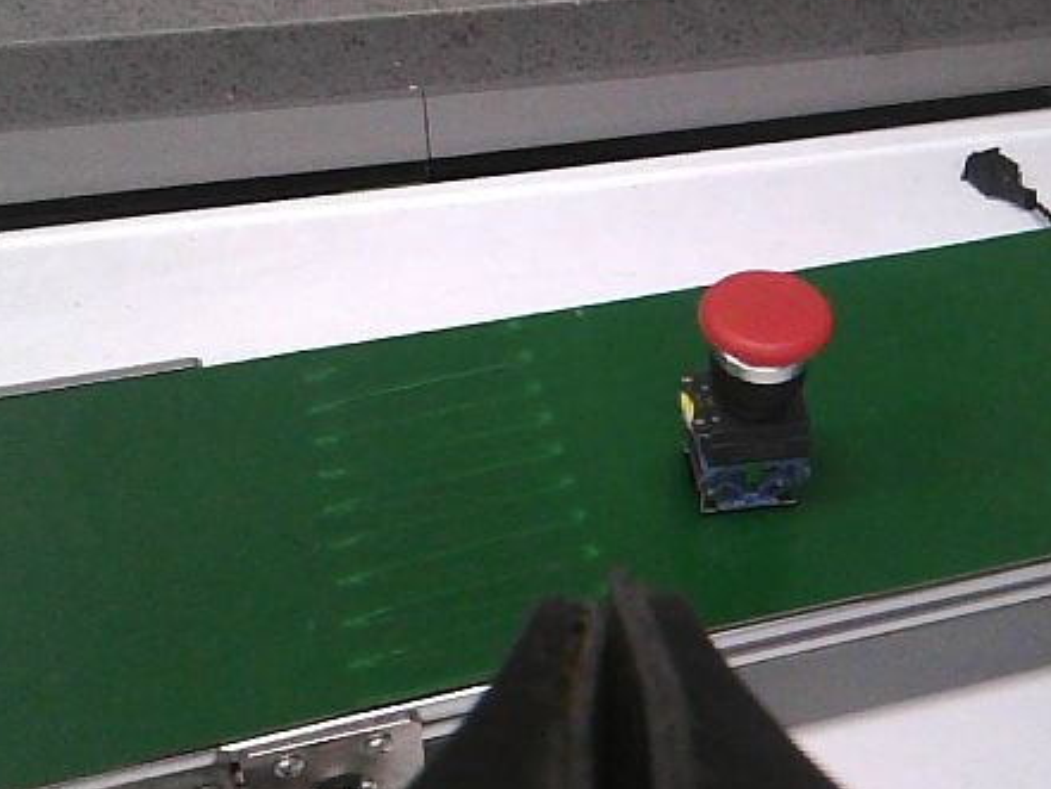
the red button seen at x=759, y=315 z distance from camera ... 32.8 cm
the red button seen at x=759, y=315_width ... 3.6 cm
